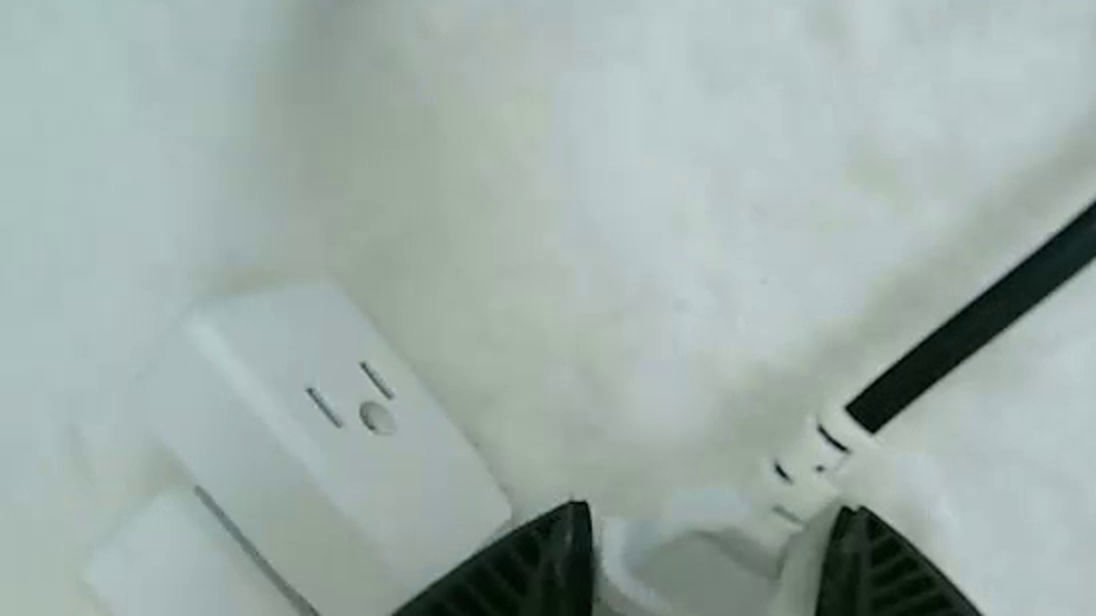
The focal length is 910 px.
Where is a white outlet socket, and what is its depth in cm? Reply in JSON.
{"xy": [283, 403], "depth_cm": 12.2}
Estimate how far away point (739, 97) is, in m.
0.120
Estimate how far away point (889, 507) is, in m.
0.125
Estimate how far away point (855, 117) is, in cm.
11.5
